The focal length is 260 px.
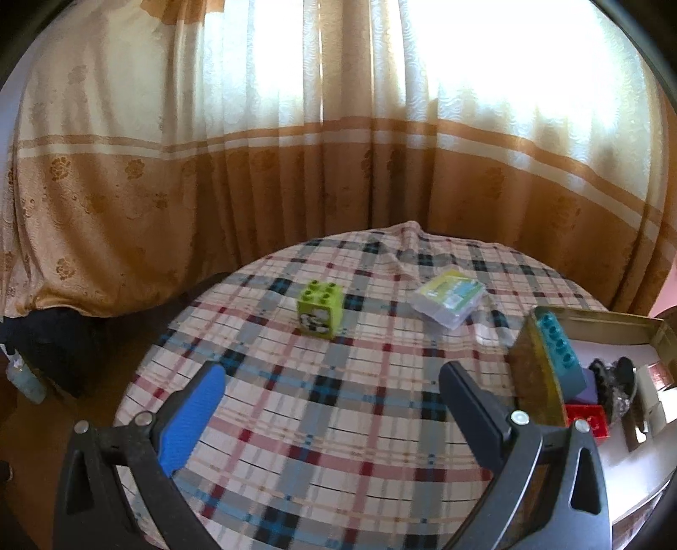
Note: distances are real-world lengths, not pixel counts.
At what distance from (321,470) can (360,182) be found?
1.995 feet

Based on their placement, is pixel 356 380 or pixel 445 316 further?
pixel 445 316

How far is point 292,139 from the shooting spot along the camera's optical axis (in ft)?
2.197

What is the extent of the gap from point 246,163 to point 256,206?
0.174 metres

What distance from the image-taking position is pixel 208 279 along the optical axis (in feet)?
4.109

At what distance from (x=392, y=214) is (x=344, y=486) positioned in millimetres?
621

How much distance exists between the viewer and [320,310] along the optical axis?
0.684ft

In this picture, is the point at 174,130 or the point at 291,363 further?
the point at 174,130

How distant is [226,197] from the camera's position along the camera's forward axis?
101.2cm

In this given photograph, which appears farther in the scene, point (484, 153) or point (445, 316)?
point (484, 153)

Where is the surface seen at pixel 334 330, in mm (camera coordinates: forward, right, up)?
(225, 3, -36)

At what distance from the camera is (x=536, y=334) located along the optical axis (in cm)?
14.9

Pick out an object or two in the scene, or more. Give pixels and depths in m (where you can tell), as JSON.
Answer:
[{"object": "gold metal tin", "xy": [535, 372], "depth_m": 0.137}, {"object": "teal block", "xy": [561, 345]}, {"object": "lime-green toy block", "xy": [320, 310], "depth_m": 0.209}, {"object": "round table", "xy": [339, 444], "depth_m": 0.147}, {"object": "red block", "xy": [590, 419]}, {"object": "clear plastic packet", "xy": [451, 301]}]

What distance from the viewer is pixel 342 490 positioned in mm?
120

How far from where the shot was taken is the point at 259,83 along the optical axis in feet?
2.028

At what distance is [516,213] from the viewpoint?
1.362 feet

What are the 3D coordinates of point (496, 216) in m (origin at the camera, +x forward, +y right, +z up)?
(0.455, 0.353, 0.156)

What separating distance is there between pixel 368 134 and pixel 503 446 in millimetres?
630
